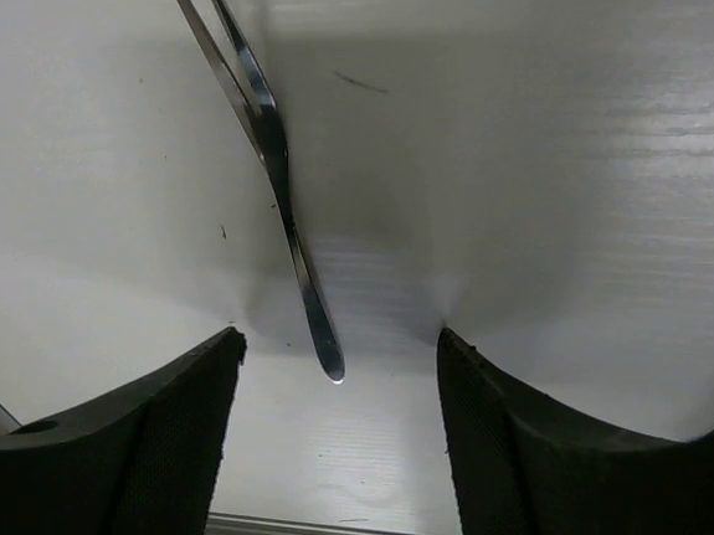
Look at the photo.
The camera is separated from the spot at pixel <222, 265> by 6 inches.
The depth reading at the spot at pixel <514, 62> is 4 inches.
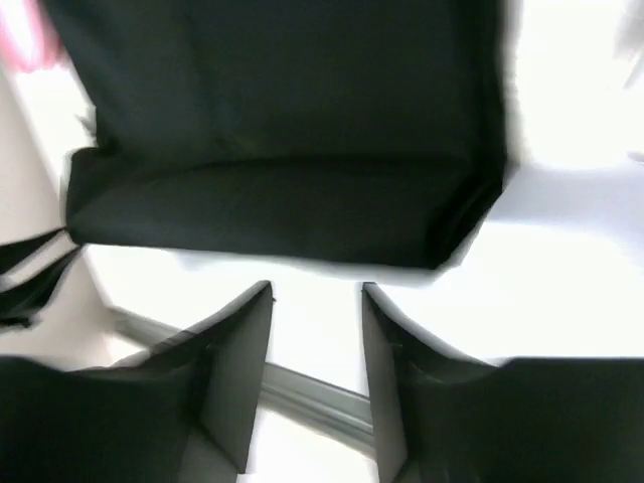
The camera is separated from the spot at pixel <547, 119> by 7 inches.
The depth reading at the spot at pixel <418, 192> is 9 inches.
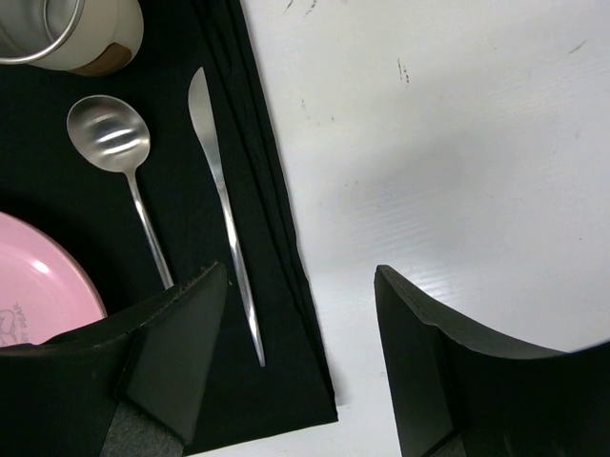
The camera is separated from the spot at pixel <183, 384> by 4 inches.
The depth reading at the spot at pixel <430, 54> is 10 inches.
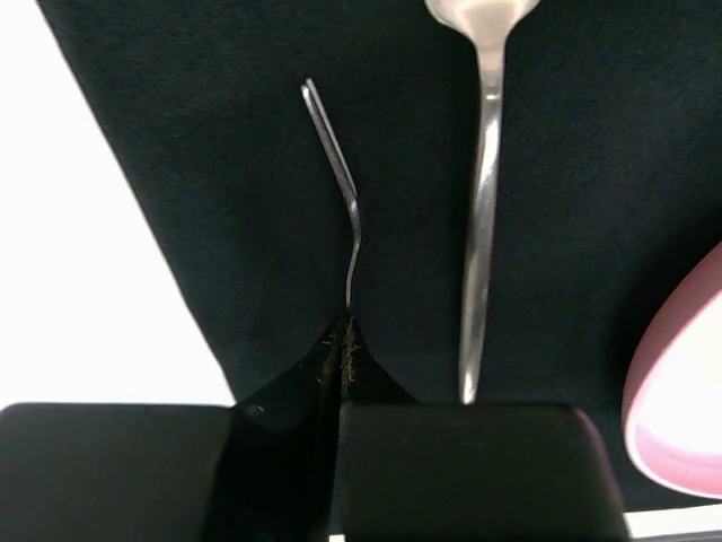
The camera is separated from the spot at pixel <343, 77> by 4 inches.
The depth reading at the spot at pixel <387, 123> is 4 inches.
